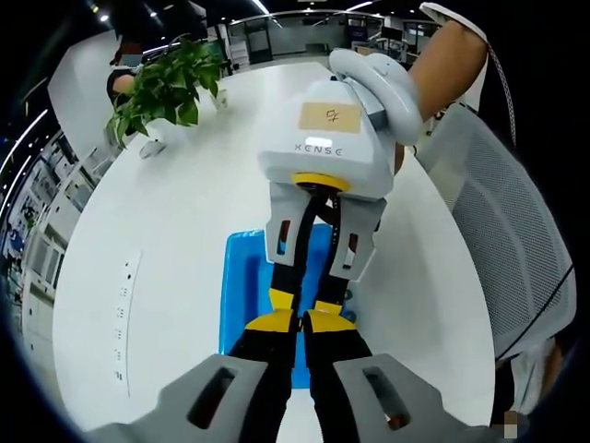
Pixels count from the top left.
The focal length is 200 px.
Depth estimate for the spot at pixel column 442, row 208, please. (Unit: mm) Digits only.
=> 271
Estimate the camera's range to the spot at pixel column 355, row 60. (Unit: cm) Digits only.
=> 6.6
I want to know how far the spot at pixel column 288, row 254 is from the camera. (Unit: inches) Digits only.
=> 5.8
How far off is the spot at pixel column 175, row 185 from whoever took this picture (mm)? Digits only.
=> 379
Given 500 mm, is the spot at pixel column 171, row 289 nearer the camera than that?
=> yes
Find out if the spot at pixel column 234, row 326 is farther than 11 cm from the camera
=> yes
